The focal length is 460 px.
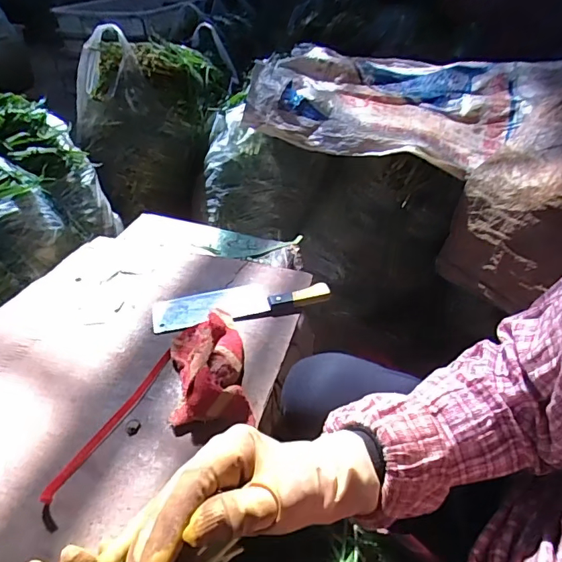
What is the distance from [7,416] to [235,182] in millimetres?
738

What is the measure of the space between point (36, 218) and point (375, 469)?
848 mm

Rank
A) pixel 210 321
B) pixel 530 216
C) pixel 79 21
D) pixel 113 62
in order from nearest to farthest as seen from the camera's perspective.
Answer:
1. pixel 210 321
2. pixel 530 216
3. pixel 113 62
4. pixel 79 21

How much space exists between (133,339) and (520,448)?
1.642ft

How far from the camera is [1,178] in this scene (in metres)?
0.903

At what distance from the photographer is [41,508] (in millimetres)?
475

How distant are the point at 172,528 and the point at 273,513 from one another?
60 millimetres

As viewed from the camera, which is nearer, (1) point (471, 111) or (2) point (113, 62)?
(1) point (471, 111)

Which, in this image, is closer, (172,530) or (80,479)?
(172,530)

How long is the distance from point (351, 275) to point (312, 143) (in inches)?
12.71

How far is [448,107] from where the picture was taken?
3.404 feet

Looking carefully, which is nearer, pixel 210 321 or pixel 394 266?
pixel 210 321

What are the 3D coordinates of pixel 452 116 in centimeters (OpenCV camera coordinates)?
(38.2, -36.7, 102.6)

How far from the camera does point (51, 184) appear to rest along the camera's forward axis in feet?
3.129

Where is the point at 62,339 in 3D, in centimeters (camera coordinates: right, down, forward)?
(-31.3, 8.3, 65.8)

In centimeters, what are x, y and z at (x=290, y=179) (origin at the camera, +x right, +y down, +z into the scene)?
(2.1, -24.0, 108.9)

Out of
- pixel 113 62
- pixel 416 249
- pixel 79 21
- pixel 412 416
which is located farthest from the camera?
pixel 79 21

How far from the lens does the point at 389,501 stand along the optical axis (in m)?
0.339

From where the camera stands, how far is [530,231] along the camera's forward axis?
825 mm

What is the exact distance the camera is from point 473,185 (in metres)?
0.882

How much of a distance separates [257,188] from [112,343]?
587mm

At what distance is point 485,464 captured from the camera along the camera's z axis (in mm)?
374

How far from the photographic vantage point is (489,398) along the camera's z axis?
1.232 feet
